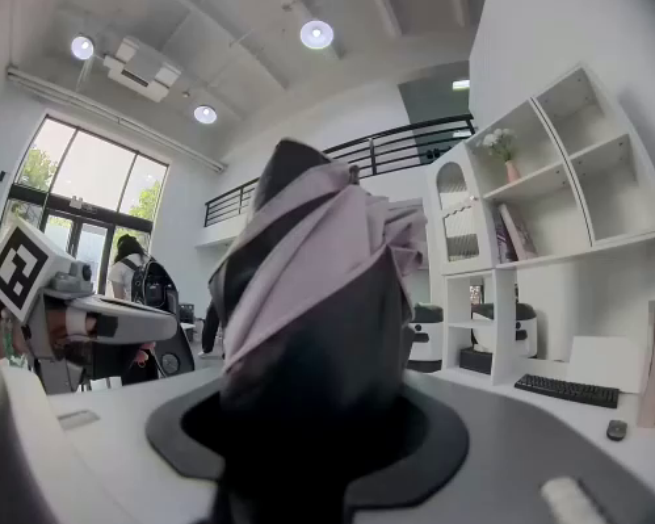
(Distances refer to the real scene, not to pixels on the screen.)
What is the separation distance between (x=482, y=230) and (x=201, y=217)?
5564 mm

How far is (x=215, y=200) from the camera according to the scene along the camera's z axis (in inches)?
179.72

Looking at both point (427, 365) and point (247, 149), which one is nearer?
point (427, 365)

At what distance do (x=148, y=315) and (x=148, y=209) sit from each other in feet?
17.69

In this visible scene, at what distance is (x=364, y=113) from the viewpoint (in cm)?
320.8

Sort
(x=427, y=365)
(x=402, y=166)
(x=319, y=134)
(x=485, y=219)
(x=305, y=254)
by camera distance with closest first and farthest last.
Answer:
(x=305, y=254), (x=485, y=219), (x=427, y=365), (x=402, y=166), (x=319, y=134)

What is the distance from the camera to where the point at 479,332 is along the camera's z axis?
1.38 metres

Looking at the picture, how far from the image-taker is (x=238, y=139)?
15.110 ft

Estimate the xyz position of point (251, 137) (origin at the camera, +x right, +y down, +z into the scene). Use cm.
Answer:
(-188.1, -323.2, 438.7)

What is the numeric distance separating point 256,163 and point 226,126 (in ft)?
6.15

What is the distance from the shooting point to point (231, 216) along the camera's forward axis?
4226 mm

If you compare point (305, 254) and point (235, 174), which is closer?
point (305, 254)

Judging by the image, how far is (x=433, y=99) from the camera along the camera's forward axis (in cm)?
296.9

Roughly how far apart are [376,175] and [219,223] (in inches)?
138.82

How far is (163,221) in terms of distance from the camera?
3.68m

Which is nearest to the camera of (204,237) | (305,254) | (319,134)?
(305,254)

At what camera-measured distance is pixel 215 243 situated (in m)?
4.27

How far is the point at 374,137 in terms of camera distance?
9.807 feet

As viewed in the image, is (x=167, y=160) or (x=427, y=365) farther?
(x=167, y=160)

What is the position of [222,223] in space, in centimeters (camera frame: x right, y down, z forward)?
(-238.7, -89.1, 412.0)

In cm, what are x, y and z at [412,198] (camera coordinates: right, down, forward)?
(110.2, -80.4, 243.1)

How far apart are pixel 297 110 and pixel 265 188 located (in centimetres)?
516.1

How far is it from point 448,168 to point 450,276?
58.6 cm
